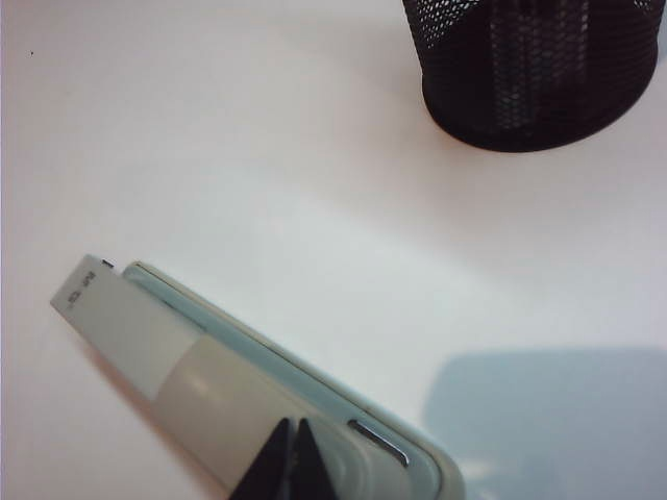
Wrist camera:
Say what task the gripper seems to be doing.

reaching for the long grey object

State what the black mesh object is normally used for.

holding pens and small desk items

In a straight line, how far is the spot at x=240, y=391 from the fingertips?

About 26mm

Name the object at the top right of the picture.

a black mesh cup

